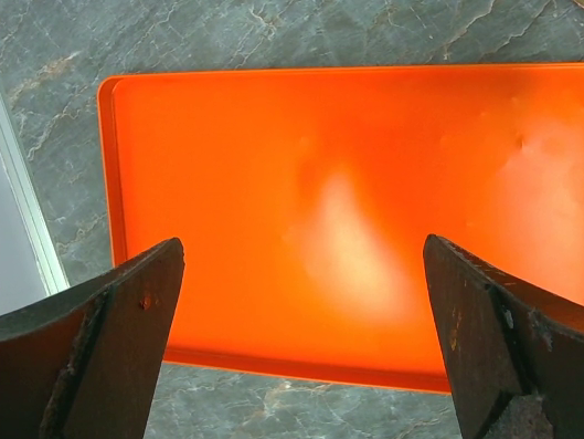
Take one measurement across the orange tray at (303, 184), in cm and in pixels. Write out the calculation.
True size: about 20.8 cm
Opposite edges: (371, 68), (377, 385)
Size in the image = sqrt((377 - 371)^2 + (385 - 68)^2) = 317 px
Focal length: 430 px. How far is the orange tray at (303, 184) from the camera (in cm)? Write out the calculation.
Depth = focal length * true size / size in the image = 430 * 20.8 / 317 = 28.2 cm
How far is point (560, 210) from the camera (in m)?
0.25
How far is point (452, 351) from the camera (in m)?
0.12
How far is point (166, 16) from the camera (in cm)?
28.0
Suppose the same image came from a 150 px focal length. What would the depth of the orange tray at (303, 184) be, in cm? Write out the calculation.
Depth = focal length * true size / size in the image = 150 * 20.8 / 317 = 9.8 cm
